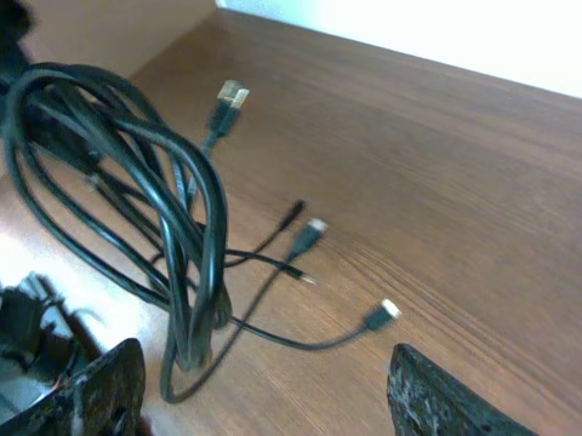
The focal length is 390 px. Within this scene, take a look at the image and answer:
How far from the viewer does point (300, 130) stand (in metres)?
0.699

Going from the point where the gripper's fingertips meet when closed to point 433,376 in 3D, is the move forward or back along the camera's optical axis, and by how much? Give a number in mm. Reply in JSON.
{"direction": "back", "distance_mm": 19}

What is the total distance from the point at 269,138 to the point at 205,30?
48.4 cm

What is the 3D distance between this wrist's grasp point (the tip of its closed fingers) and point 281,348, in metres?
0.412

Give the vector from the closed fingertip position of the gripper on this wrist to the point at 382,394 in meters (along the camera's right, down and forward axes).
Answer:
(0.104, 0.157, 0.337)

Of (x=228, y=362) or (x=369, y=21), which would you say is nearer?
(x=228, y=362)

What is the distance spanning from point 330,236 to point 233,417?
0.859 feet

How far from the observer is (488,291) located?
0.468 meters

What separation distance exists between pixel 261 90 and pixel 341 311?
49.6 centimetres

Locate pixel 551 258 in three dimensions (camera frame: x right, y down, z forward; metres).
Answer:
(0.303, 0.047, 0.472)

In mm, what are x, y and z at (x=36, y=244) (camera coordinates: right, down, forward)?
(-470, 48, 699)

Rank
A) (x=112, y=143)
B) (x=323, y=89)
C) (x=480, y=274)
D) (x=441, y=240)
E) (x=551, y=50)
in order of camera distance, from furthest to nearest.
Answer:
(x=323, y=89)
(x=551, y=50)
(x=441, y=240)
(x=480, y=274)
(x=112, y=143)

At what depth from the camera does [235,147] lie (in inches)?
28.11

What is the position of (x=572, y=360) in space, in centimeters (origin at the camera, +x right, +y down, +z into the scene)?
(28.4, 14.4, 41.0)

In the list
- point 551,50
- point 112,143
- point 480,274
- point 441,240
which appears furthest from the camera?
point 551,50

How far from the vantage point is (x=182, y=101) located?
84.0cm

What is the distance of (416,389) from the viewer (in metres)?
0.078

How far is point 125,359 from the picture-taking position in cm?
8.0

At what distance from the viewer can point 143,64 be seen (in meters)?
0.964

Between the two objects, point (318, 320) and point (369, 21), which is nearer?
point (318, 320)

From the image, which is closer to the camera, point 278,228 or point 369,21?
point 278,228

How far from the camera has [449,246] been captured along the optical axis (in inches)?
20.08

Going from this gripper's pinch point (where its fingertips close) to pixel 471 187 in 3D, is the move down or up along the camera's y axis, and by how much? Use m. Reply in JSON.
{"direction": "up", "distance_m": 0.077}

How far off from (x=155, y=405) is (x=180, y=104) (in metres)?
0.601

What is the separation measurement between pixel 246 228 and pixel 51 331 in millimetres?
298

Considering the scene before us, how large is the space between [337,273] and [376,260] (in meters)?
0.053

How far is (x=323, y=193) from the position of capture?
1.992 feet
